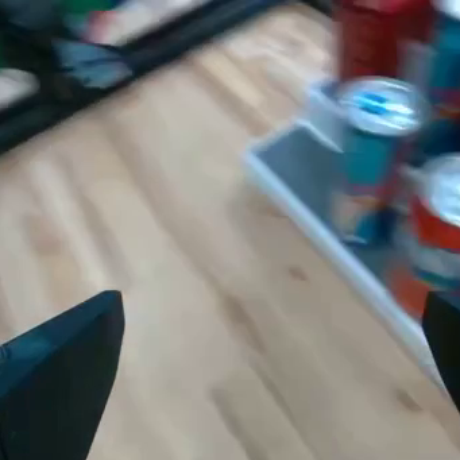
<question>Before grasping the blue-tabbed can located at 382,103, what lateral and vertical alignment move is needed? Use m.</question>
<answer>Right 0.077 m and up 0.039 m</answer>
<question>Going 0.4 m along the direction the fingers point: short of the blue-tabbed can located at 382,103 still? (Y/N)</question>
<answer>N</answer>
